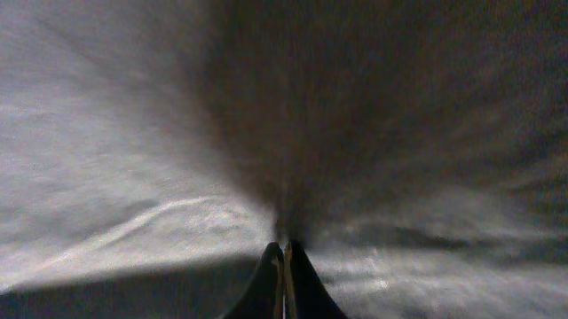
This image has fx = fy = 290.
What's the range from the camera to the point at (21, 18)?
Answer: About 3.1 inches.
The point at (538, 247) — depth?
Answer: About 3.7 inches.
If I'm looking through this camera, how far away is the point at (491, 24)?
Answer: About 2.7 inches.
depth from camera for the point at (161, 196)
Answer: About 4.1 inches.
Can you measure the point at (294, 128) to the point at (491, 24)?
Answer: About 2.2 inches.
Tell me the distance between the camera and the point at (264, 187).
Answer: About 3.8 inches.
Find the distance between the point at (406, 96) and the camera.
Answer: About 3.1 inches.
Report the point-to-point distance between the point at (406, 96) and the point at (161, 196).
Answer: About 3.5 inches.
